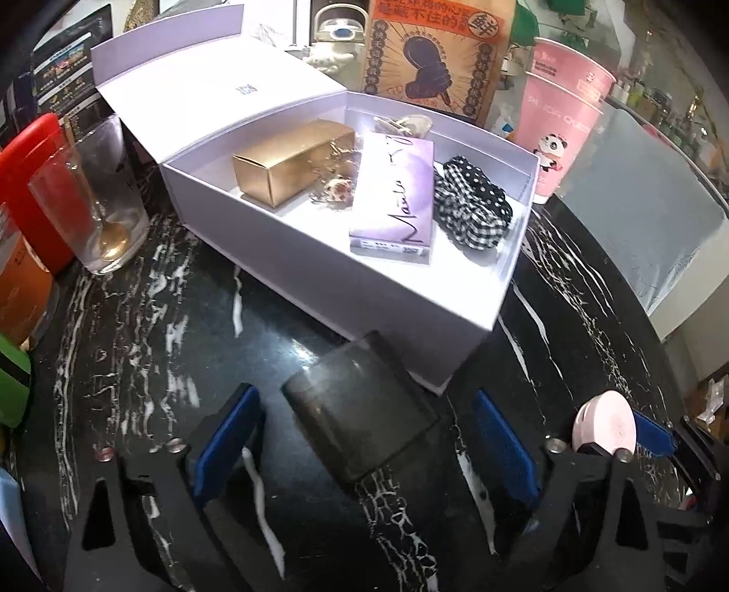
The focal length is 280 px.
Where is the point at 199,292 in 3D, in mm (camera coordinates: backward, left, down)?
(-152, 101, -10)

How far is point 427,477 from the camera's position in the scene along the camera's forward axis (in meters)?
0.106

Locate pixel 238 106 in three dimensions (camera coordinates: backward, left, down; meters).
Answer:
(-0.177, 0.107, -0.174)

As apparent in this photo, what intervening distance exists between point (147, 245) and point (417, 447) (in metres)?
0.238

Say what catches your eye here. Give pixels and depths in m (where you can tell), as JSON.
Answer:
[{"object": "gold carton", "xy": [291, 161], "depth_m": 0.175}, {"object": "dark smoky square case", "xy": [360, 415], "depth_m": 0.088}, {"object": "gold spoon", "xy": [114, 241]}, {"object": "open lavender box", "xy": [319, 278], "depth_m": 0.118}, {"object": "red-lidded jar", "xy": [20, 176]}, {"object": "black marble table", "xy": [150, 328], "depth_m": 0.135}]

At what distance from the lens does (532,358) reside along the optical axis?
14.3cm

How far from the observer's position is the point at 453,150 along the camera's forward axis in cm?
23.8

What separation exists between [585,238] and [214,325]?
347mm

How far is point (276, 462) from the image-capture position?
0.346 ft

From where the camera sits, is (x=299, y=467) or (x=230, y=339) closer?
(x=299, y=467)

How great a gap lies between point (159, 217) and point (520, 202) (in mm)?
341

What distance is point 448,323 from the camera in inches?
3.58

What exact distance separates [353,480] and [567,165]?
0.314 metres

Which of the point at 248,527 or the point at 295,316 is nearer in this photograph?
the point at 248,527

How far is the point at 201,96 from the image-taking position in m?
0.164

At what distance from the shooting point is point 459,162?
215mm

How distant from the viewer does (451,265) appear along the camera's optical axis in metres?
0.174
